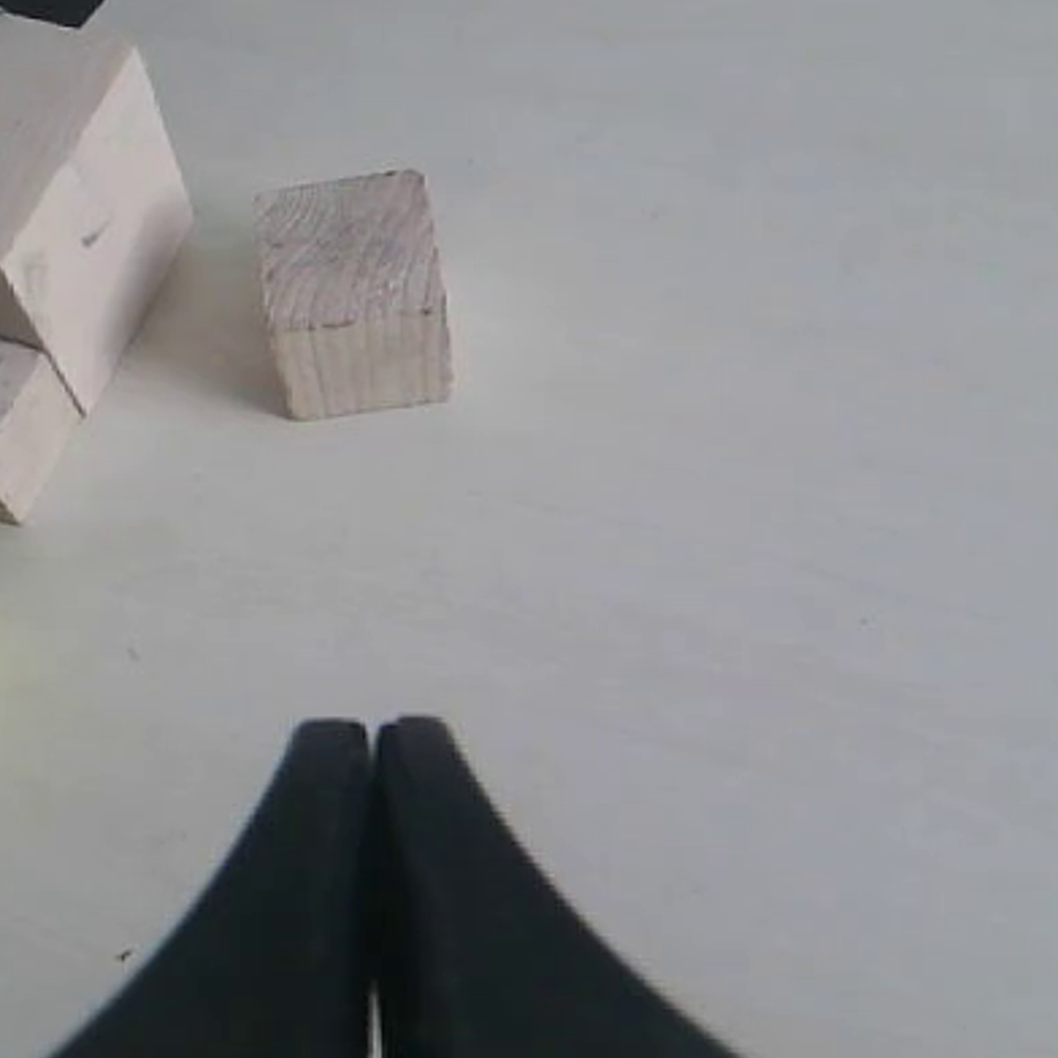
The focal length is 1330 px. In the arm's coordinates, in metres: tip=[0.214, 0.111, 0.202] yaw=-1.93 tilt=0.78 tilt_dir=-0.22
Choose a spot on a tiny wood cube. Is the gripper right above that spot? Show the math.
Tiny wood cube: at (355, 312)
Where the gripper would land: (461, 966)
Error right in the picture: about -0.023 m
Error up in the picture: about 0.162 m
Picture right, in the arm's axes = (cos(yaw), sin(yaw)) = (cos(-1.93), sin(-1.93)) = (-0.352, -0.936)
Picture up, in the arm's axes = (-sin(yaw), cos(yaw)) = (0.936, -0.352)
Move = error right * picture right + error up * picture up = -0.023 * (-0.352, -0.936) + 0.162 * (0.936, -0.352) = (0.160, -0.035) m
Target = tip + move = (0.214, 0.111) + (0.160, -0.035) = (0.374, 0.076) m
Distance to move = sqrt(0.160^2 + (-0.035)^2) = 0.164 m
Lined up (within 0.02 m)? 0.164 >= 0.02, so no
